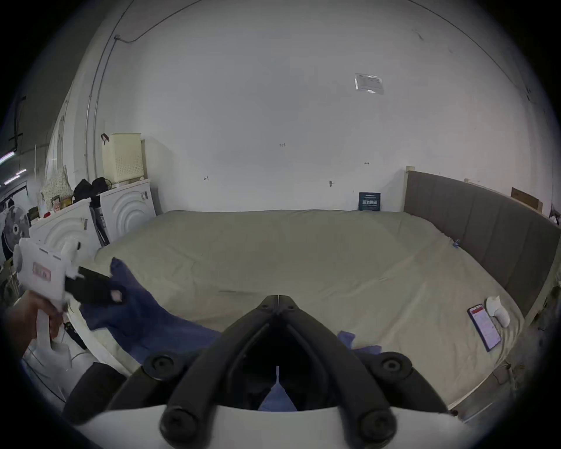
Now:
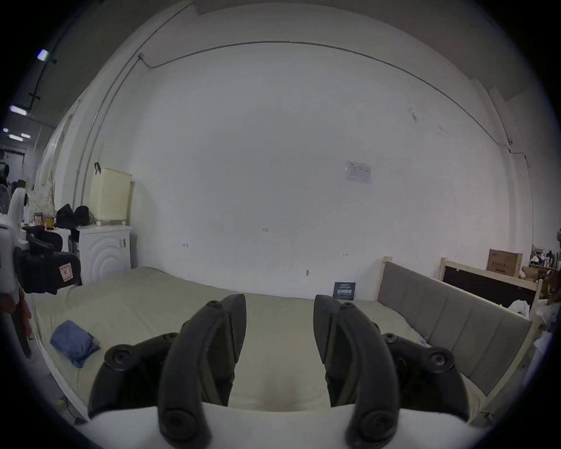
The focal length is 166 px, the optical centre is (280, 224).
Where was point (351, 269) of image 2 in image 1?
[374, 179]
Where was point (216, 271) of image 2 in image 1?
[239, 196]
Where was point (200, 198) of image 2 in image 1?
[212, 129]
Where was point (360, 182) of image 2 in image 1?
[371, 92]
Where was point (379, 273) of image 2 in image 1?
[403, 183]
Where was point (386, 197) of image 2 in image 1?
[401, 106]
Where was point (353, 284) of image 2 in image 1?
[378, 195]
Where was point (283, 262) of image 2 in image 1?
[305, 174]
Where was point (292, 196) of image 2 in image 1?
[304, 108]
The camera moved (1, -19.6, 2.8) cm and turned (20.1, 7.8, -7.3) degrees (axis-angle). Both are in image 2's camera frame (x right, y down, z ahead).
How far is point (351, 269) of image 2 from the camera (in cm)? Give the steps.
Match in image 1: (374, 179)
Lens distortion: too large to triangulate
Estimated depth ≈ 114.9 cm
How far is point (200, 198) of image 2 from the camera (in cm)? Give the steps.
Match in image 1: (212, 129)
Lens distortion: too large to triangulate
Estimated depth ≈ 118.4 cm
